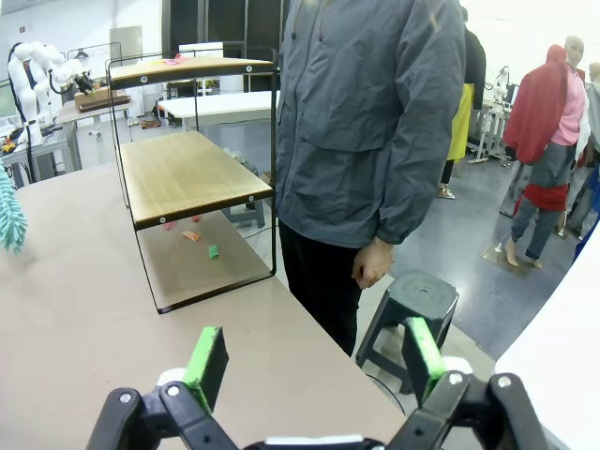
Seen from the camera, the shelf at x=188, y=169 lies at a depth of 55.0 centimeters.
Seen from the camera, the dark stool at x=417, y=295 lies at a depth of 120.9 centimeters.
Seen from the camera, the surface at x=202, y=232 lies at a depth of 68.2 centimeters.
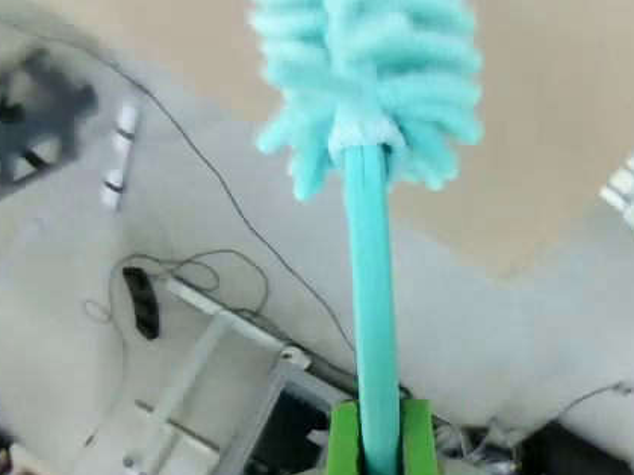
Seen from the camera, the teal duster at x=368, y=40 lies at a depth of 12.4 centimeters.
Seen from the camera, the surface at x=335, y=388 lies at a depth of 197.7 centimeters.
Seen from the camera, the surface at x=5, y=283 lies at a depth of 243.3 centimeters.
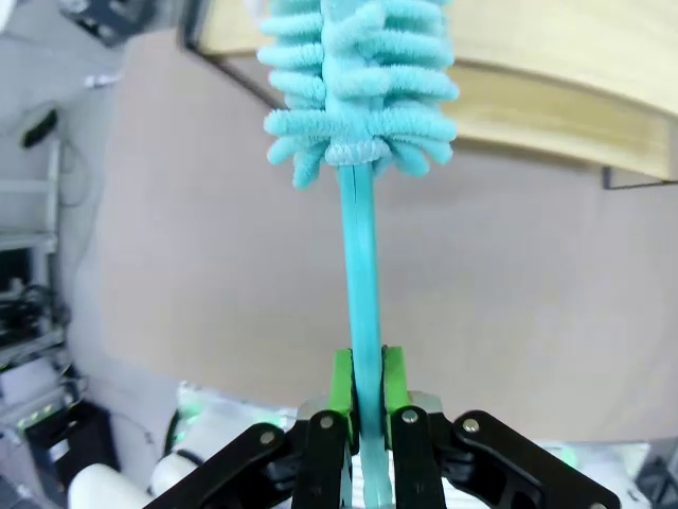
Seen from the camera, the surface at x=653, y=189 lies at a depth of 43.6 centimeters.
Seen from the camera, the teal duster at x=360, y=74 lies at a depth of 11.0 centimeters.
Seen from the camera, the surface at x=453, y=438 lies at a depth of 9.7 centimeters.
